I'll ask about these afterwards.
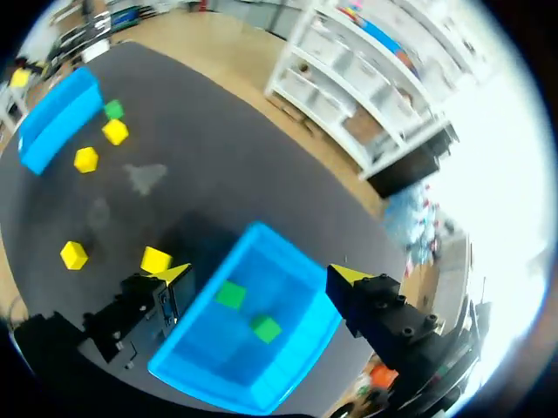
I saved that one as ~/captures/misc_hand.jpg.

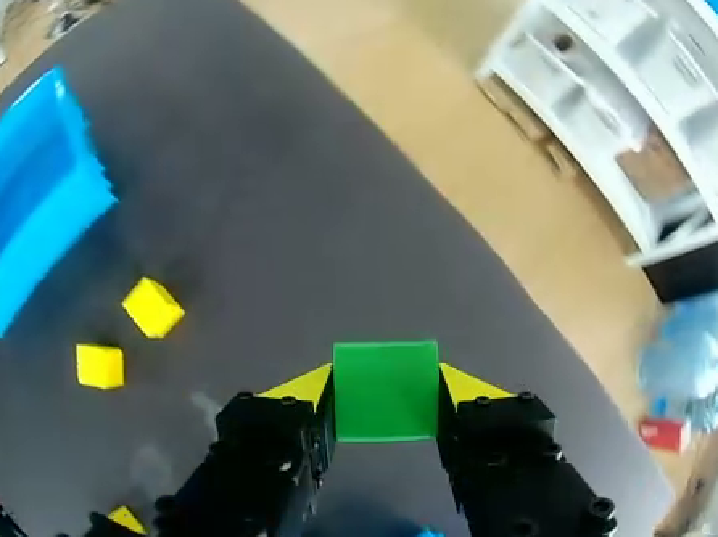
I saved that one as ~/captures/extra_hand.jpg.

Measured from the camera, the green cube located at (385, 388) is 3.9 inches away.
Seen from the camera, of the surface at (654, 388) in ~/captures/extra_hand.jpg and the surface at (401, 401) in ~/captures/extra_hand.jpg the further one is the surface at (654, 388) in ~/captures/extra_hand.jpg.
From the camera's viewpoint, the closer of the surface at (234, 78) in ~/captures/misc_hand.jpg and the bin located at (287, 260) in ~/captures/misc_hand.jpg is the bin located at (287, 260) in ~/captures/misc_hand.jpg.
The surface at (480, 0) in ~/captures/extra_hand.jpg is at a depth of 54.9 inches.
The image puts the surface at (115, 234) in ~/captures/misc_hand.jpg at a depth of 7.7 inches.
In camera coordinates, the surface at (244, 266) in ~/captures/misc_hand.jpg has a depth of 9.6 inches.
